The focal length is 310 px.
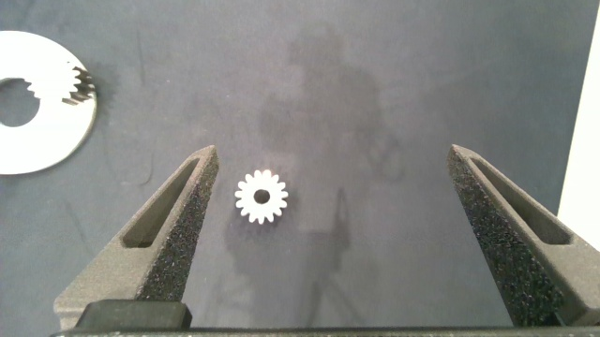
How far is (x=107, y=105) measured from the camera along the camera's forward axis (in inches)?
12.15

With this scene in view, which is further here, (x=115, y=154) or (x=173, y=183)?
(x=115, y=154)

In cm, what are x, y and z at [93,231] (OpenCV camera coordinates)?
(-20.9, 6.2, 30.0)

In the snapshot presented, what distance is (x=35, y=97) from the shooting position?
301 mm

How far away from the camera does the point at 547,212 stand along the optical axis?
3.42 inches

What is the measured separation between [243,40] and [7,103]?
24.0cm

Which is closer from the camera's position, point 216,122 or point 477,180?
point 477,180

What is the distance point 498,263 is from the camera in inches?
3.59

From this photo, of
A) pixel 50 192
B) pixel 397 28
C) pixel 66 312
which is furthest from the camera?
pixel 397 28

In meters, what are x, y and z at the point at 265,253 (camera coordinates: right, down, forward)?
(-0.040, 0.088, 0.319)

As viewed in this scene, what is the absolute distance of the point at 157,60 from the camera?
12.48 inches

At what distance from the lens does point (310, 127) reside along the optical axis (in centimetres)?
33.2

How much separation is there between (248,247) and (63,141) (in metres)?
0.21

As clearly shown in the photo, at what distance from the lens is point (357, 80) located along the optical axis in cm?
34.2

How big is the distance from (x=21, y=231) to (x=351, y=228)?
327 mm

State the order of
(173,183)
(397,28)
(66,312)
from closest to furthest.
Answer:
(66,312)
(173,183)
(397,28)

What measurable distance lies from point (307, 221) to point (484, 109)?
0.815 ft

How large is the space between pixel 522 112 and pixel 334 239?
0.28 m

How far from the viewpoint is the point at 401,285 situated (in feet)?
1.10

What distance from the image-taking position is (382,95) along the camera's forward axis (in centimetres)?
34.5

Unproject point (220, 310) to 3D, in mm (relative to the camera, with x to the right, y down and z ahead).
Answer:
(-85, 145, 310)

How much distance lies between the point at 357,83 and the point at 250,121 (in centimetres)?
12.6

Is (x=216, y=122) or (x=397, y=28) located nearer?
(x=216, y=122)
